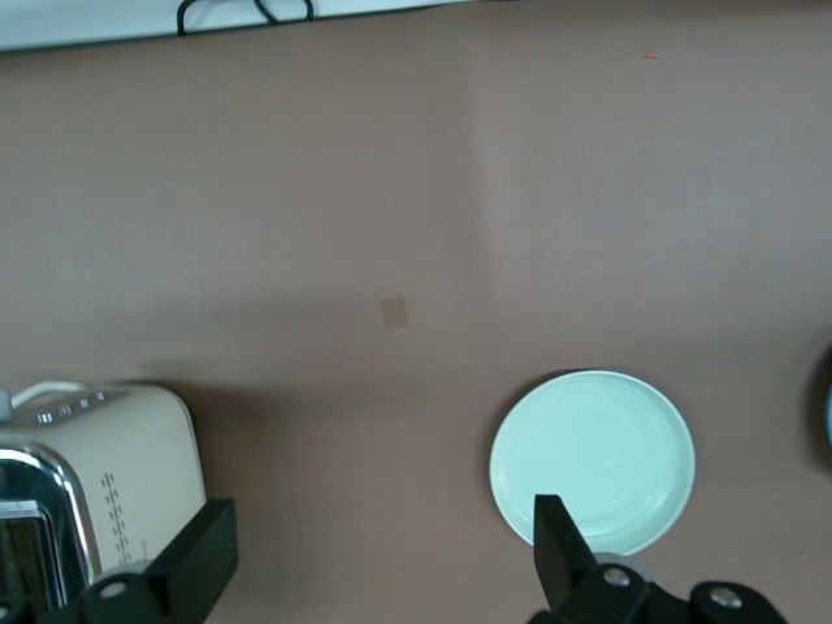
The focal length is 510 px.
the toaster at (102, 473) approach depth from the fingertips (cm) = 21.0
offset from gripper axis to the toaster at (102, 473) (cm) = 23.2 to the left, 7.6 down
